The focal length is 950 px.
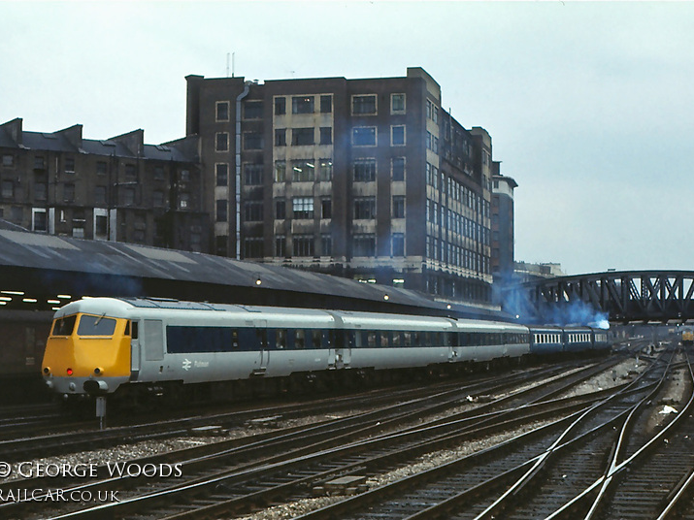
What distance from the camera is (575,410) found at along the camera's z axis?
28201 millimetres

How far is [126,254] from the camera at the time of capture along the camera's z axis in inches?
1300

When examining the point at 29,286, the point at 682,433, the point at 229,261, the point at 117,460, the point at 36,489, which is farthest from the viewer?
the point at 229,261

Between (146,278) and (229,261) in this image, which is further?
(229,261)

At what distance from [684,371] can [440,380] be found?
22.2m

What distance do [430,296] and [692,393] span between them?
137 ft

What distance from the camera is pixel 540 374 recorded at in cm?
5145

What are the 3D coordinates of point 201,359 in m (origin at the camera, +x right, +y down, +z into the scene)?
(-4.00, 2.73, 26.15)

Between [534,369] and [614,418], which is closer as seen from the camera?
[614,418]

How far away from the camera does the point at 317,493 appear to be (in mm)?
13689

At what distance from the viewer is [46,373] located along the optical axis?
2438 centimetres

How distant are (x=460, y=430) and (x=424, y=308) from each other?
120ft

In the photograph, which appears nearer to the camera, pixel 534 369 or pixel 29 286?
pixel 29 286

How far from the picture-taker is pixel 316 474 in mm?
14846

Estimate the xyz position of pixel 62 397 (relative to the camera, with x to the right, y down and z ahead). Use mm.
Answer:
(-7150, 3455, 23999)

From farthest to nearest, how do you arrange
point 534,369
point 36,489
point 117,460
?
point 534,369, point 117,460, point 36,489

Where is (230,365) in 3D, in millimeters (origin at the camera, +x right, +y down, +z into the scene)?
(-3390, 3067, 27702)

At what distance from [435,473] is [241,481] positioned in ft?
10.4

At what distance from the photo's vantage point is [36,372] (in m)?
31.4

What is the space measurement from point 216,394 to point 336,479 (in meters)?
13.9

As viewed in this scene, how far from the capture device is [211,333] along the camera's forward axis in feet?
87.8

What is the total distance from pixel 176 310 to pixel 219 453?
916 centimetres

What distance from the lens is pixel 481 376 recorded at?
5095cm
